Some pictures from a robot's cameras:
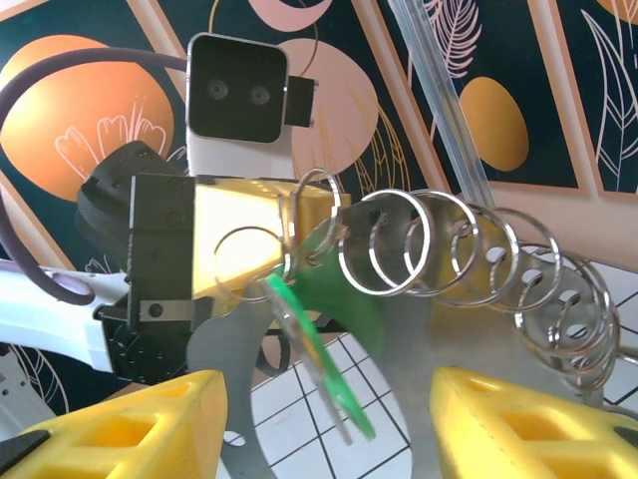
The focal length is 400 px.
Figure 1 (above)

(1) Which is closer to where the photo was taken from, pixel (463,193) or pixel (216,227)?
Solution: pixel (216,227)
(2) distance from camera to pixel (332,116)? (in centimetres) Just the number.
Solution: 74.0
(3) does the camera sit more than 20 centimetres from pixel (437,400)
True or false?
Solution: False.
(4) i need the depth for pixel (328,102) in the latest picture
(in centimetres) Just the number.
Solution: 73.3
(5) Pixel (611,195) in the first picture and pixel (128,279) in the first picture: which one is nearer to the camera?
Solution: pixel (128,279) in the first picture
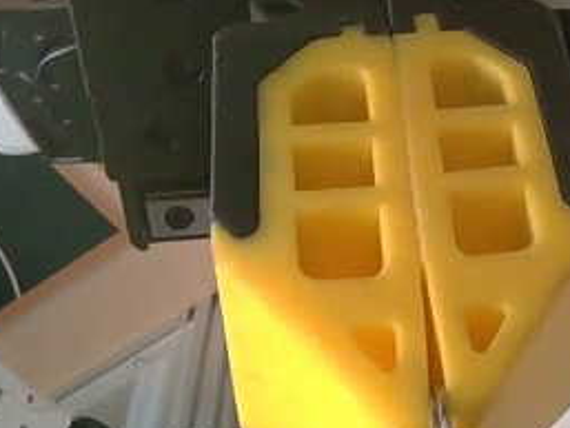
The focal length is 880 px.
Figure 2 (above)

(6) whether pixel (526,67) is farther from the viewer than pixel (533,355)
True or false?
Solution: True.
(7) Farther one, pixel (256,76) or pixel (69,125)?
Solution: pixel (69,125)
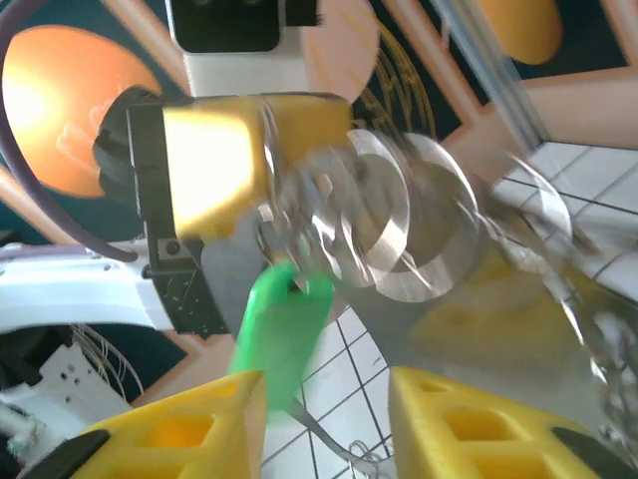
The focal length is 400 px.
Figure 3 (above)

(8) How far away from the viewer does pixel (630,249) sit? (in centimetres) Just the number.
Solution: 43.2
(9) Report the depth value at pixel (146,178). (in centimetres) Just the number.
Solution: 15.5
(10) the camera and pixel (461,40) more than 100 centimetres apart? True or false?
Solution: False.
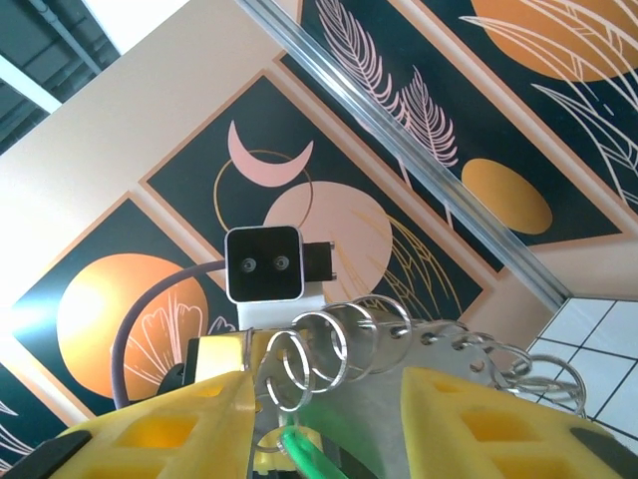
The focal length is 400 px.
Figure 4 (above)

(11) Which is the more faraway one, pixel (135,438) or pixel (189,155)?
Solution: pixel (189,155)
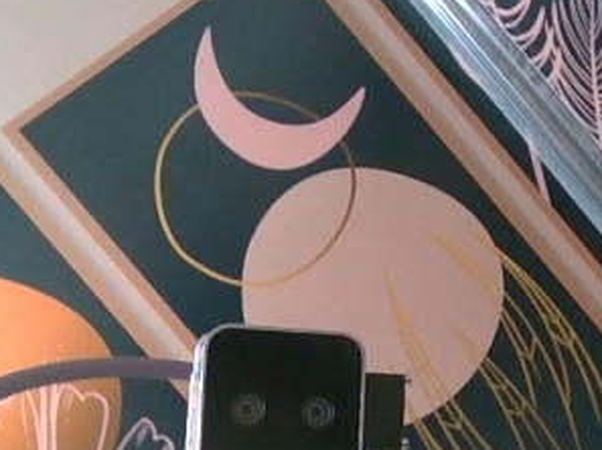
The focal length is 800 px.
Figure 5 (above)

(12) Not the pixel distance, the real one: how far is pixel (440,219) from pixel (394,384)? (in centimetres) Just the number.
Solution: 58.2
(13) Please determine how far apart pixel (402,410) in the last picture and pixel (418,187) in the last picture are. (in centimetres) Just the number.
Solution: 58.8
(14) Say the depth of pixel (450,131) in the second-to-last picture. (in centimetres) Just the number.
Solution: 65.8
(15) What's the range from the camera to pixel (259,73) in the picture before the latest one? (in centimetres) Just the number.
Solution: 77.0
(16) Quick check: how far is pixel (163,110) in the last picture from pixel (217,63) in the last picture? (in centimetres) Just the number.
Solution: 6.9
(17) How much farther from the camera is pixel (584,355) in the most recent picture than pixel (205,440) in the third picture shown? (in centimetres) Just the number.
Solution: 70.3
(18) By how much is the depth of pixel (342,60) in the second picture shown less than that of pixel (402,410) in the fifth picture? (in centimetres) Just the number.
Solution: 8.7
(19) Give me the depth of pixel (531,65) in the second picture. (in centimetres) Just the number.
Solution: 12.3
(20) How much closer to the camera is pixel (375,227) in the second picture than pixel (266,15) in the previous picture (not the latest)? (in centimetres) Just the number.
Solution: 64.3
